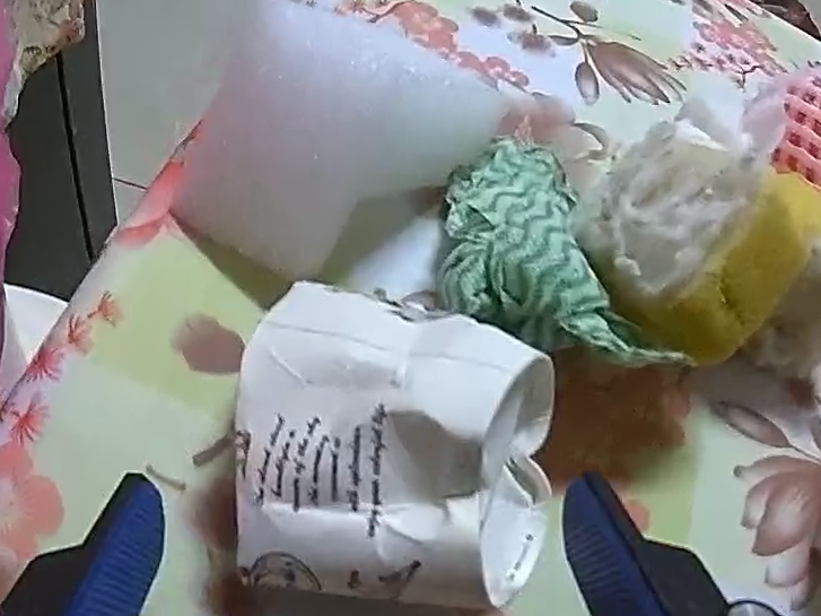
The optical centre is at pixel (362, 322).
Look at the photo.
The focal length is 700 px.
Query: Determine the 3D coordinates of the crumpled white paper cup in the camera frame, defined as x forward, y left, z up, and express them in cm.
Result: (12.3, -0.5, -2.6)
Query: Where would the white foam wedge be in the camera's coordinate system (x forward, y left, z up)? Give x, y, z in cm.
Result: (17.3, 0.7, 4.6)
